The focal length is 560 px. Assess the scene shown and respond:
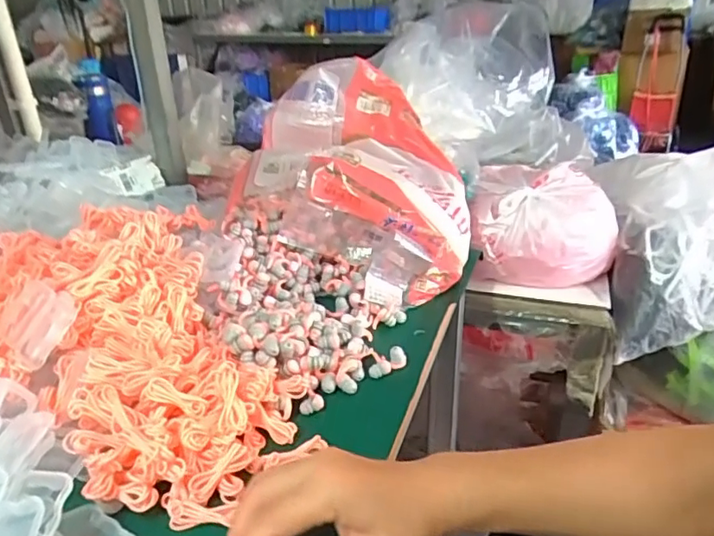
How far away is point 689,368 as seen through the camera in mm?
803

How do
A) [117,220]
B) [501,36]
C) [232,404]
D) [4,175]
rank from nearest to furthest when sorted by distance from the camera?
[232,404], [117,220], [4,175], [501,36]

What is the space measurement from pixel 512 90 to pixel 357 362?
2.243 feet

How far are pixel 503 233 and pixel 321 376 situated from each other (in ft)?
1.23

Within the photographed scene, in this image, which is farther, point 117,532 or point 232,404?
point 232,404

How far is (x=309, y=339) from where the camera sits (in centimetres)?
51.7

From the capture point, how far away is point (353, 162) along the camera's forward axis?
2.052ft

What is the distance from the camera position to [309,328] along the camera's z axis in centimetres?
52.6

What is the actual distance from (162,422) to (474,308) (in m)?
0.51

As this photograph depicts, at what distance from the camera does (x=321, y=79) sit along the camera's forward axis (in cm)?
70.6

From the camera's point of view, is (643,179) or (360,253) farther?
(643,179)

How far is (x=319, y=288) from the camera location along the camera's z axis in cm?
63.0

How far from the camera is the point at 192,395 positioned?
0.42 metres

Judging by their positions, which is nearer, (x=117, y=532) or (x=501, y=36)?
(x=117, y=532)

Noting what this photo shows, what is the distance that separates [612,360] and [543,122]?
0.48 meters

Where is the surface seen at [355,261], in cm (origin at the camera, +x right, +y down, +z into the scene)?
(-0.1, -0.7, 63.9)

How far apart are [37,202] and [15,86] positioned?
286 mm

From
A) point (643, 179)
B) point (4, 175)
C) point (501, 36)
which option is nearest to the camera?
point (4, 175)

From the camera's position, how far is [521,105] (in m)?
1.00

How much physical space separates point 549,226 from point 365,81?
0.999ft

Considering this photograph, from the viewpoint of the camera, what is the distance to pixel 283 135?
727mm

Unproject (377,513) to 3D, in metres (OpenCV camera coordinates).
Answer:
(0.011, 0.130, 0.297)

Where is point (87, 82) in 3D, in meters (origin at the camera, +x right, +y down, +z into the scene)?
(-0.582, -0.401, 1.216)
